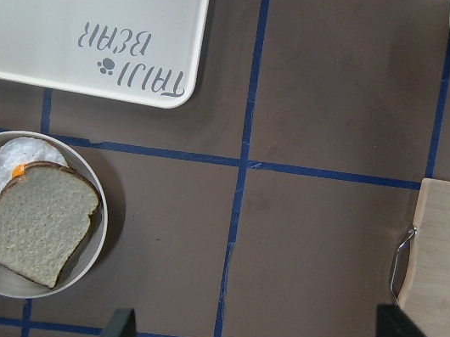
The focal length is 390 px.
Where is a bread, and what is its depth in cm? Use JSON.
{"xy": [32, 226], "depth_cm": 45.6}
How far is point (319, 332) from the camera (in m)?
0.515
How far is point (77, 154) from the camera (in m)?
0.448
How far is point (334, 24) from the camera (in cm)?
47.7
